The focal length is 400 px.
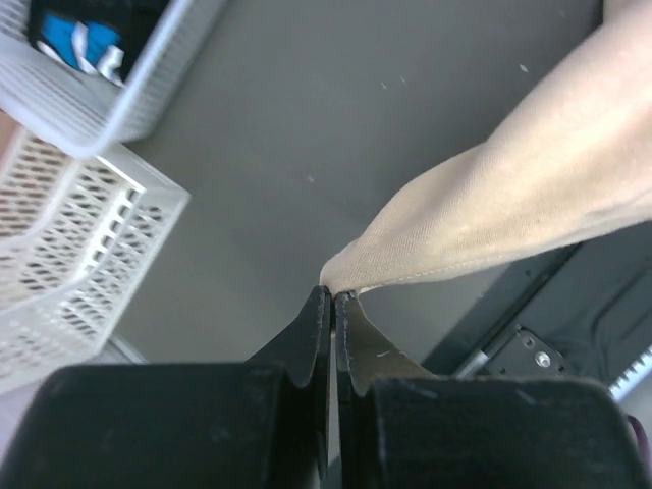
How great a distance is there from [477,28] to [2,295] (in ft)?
1.99

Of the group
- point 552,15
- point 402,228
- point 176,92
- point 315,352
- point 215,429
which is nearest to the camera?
point 215,429

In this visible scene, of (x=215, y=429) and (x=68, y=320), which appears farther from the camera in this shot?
(x=68, y=320)

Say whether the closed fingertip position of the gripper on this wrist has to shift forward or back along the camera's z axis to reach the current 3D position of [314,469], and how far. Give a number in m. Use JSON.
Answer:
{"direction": "back", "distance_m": 0.075}

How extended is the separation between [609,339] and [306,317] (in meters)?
0.41

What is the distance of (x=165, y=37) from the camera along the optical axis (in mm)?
371

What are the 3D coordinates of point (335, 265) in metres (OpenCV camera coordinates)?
(0.002, 0.008, 0.151)

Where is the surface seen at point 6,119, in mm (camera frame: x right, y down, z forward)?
(-342, -132, 414)

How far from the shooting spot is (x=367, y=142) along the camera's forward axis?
0.44m

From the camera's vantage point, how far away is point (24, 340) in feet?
1.30

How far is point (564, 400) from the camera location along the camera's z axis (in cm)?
3.2

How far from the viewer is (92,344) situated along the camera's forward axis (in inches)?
20.05

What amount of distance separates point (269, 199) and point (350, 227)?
0.10 metres

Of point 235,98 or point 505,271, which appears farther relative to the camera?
point 235,98

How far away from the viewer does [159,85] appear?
436 millimetres

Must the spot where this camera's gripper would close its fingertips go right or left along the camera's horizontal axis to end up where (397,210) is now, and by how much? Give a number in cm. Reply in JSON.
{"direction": "right", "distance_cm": 2.7}

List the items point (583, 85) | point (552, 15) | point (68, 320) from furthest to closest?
point (68, 320) > point (552, 15) > point (583, 85)

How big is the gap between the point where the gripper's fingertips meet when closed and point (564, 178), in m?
0.13

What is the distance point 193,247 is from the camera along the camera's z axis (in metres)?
0.49

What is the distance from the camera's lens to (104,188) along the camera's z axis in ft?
1.58

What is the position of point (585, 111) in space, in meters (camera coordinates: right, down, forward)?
(0.122, -0.064, 0.188)

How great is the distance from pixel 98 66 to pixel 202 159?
153 millimetres

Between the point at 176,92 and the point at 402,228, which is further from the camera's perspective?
the point at 176,92

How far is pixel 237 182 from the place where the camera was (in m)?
0.47

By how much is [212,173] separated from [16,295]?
0.27 m

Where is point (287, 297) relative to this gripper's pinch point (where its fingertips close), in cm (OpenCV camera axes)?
(-5.2, 4.3, 32.2)
